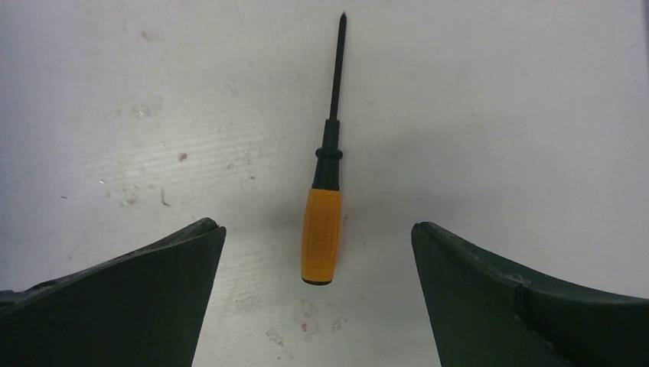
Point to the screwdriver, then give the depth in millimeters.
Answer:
(326, 164), 186 millimeters

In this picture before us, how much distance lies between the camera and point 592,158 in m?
0.209

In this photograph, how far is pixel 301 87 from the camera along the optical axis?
18.9 centimetres

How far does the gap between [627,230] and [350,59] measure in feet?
0.690

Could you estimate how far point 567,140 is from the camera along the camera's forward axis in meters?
0.207

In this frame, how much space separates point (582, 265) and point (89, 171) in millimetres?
305

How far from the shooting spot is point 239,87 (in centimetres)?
18.6

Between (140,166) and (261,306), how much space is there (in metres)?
0.106

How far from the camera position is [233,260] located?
19.3 centimetres

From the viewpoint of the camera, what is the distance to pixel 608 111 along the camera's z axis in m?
0.208

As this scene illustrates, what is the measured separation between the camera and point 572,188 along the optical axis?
0.209m

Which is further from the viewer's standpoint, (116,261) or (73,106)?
(73,106)

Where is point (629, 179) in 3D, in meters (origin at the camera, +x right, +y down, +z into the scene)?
(0.197, -0.002, 0.213)

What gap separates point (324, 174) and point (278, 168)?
0.027 m

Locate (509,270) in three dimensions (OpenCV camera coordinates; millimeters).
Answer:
(47, 22, 84)

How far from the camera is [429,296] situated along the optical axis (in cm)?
12.4

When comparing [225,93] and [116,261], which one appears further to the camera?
[225,93]
